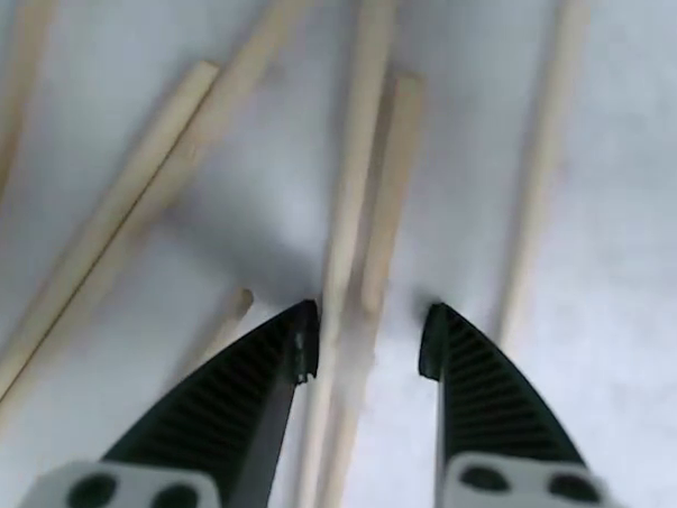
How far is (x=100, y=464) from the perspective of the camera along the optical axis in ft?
0.255

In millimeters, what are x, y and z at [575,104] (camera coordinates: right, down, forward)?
(51, -32, 108)

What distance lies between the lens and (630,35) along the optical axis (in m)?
0.102

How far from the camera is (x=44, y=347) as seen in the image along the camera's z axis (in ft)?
0.464

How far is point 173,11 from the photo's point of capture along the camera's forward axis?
10.7 cm

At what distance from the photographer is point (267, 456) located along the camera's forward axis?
10.1cm

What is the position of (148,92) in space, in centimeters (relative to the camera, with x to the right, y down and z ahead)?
(-4.2, -3.6, 11.4)

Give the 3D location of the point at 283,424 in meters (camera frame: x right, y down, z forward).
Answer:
(-0.012, 0.039, 0.115)

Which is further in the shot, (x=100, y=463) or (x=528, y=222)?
(x=528, y=222)

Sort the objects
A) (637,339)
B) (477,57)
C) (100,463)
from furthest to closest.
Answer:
(637,339) → (477,57) → (100,463)

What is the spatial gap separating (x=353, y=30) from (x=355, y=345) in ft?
0.257

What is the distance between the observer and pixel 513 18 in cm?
10.4

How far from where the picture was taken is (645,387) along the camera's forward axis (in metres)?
0.136

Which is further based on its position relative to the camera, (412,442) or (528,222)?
(412,442)

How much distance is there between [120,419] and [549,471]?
4.88 inches

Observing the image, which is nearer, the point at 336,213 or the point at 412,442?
the point at 336,213

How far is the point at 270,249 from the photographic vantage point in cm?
12.8

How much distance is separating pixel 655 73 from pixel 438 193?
0.050 meters

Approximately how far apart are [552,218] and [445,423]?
5.7 centimetres

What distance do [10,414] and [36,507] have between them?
9.9cm

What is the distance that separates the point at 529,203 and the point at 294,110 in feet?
0.191

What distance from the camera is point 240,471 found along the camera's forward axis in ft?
0.269

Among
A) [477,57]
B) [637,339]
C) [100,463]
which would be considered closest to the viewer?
[100,463]
